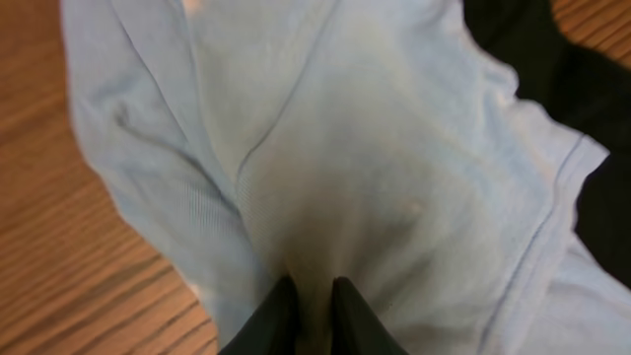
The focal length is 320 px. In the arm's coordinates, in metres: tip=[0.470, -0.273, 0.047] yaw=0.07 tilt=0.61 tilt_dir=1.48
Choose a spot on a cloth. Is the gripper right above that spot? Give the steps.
Cloth: pixel (316, 146)
Where the gripper would land: (301, 275)
Error right in the picture ~ 0.005 m
Error up in the picture ~ 0.055 m
Picture right, in the arm's axes = (cos(yaw), sin(yaw)) = (cos(0.07), sin(0.07)) = (0.998, 0.070)
Picture up, in the arm's axes = (-sin(yaw), cos(yaw)) = (-0.070, 0.998)
Move = error right * picture right + error up * picture up = 0.005 * (0.998, 0.070) + 0.055 * (-0.070, 0.998) = (0.001, 0.055) m
Goal = tip + move = (0.470, -0.273) + (0.001, 0.055) = (0.471, -0.218) m
Length of the move = sqrt(0.001**2 + 0.055**2) = 0.055 m
Lined up (within 0.02 m)? 0.055 >= 0.02, so no
